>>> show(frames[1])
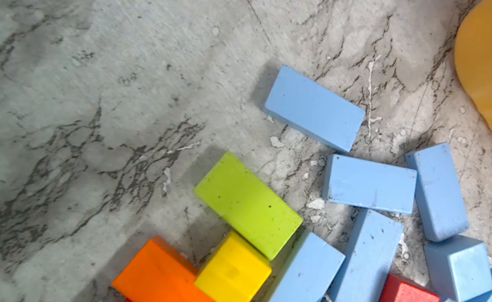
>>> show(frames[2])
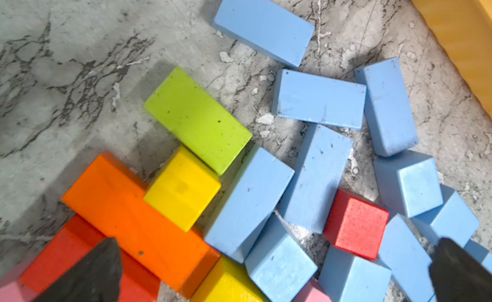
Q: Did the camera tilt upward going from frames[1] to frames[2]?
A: no
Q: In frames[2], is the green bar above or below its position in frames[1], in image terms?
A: above
